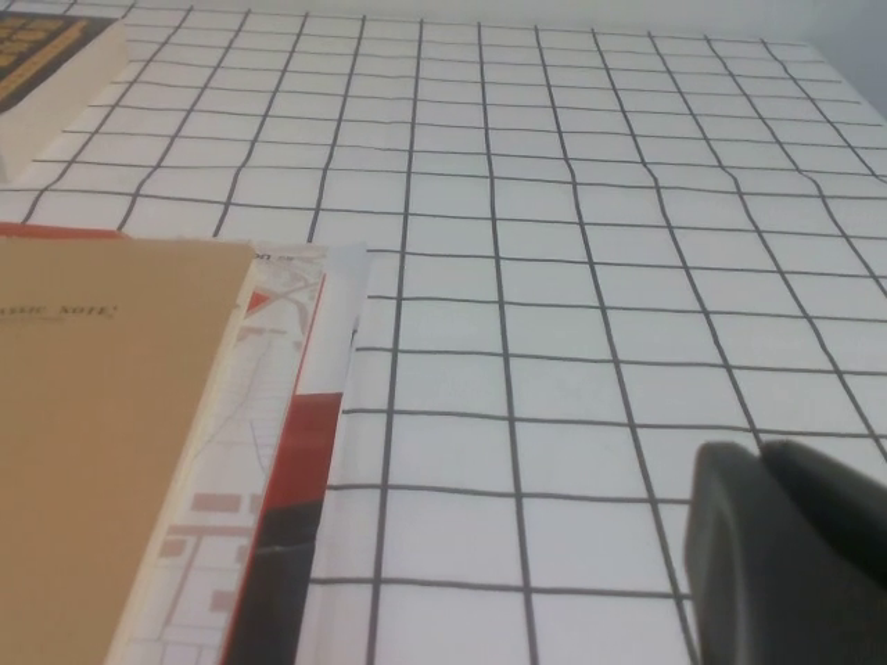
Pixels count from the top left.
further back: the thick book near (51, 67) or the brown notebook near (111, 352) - the thick book
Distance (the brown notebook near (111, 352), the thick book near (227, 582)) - 10.8 centimeters
